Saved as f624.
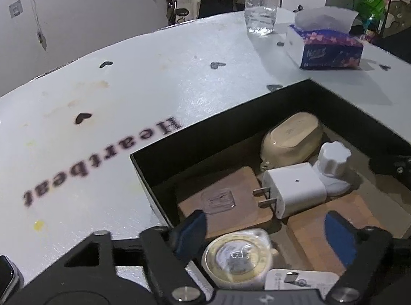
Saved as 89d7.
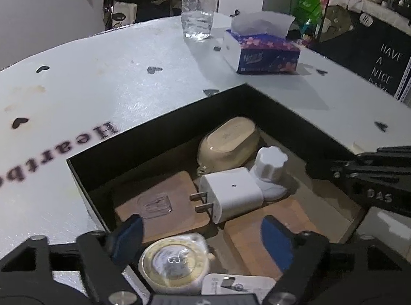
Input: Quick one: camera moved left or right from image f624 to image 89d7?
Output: right
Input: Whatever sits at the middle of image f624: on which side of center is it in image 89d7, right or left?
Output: left
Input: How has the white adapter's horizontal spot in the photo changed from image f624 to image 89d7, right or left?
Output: left
